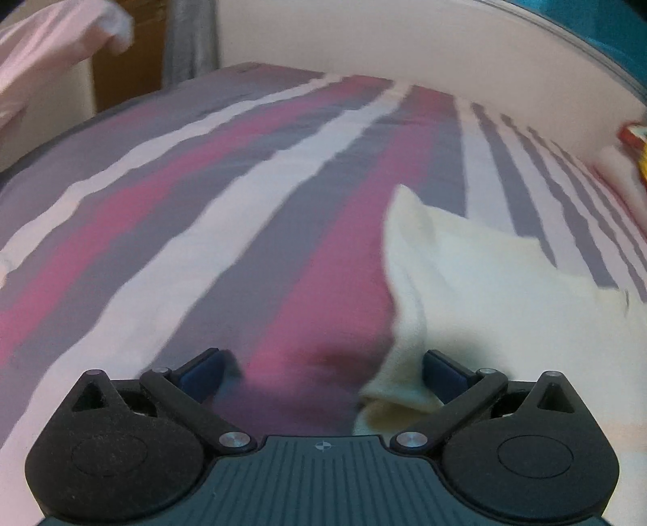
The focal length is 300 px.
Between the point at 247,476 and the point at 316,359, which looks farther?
the point at 316,359

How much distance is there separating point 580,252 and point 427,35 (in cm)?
87.8

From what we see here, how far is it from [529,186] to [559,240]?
0.136 meters

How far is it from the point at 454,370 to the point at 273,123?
400 millimetres

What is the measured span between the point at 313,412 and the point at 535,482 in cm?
9.8

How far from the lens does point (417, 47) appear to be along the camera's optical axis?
737 millimetres

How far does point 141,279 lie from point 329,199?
15.8 cm

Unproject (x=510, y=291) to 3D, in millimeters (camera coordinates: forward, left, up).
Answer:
(180, -128, -10)

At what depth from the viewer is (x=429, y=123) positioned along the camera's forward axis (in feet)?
1.615

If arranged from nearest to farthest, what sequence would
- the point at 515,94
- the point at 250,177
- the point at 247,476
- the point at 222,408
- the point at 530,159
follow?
the point at 247,476
the point at 222,408
the point at 250,177
the point at 530,159
the point at 515,94

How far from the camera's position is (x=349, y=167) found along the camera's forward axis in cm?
29.3

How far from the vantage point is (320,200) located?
9.51 inches

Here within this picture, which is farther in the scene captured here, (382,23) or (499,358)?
(382,23)

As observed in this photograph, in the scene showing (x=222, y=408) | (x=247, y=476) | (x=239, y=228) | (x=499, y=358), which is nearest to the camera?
(x=247, y=476)

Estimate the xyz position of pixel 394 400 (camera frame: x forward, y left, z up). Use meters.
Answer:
(0.123, -0.031, -0.054)

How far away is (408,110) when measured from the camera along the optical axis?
1.815 ft

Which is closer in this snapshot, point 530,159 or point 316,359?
point 316,359

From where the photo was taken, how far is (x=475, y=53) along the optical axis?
0.677 m

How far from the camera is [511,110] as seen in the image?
75.1cm

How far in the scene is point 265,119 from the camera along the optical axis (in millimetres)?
398

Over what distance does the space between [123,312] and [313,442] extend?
0.145 metres

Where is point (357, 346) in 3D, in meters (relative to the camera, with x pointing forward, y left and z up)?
(0.147, -0.017, -0.034)

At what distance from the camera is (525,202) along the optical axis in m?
0.307
